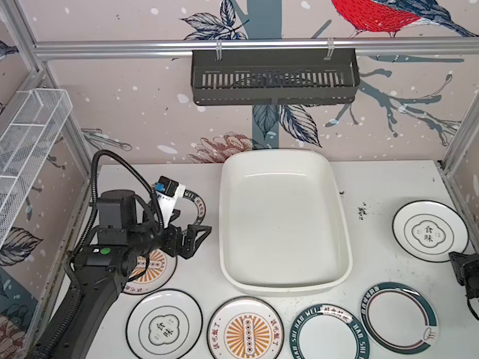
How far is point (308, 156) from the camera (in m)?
1.150
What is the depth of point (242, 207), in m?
1.120
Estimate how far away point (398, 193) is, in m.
1.158
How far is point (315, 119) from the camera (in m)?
1.157
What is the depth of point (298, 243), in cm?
102.6
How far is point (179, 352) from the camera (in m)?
0.848
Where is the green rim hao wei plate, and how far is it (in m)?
(330, 343), 0.863 m
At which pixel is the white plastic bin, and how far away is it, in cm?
(284, 231), 105.8 cm
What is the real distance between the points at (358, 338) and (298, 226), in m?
0.335
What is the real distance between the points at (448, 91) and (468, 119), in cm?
13.1
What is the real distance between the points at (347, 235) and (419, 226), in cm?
19.2
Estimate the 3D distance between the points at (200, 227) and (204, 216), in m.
0.342
